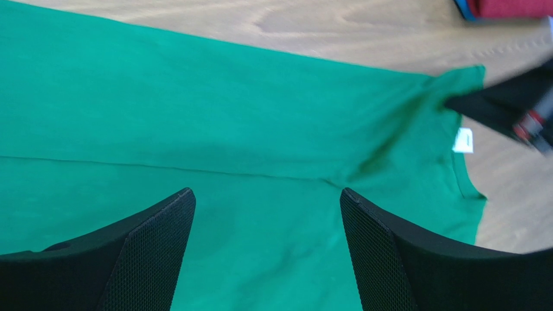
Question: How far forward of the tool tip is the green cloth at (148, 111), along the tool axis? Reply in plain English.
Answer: In the gripper's forward direction, the gap from the tips to the green cloth at (148, 111) measures 10.3cm.

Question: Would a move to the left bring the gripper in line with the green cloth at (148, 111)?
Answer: Yes

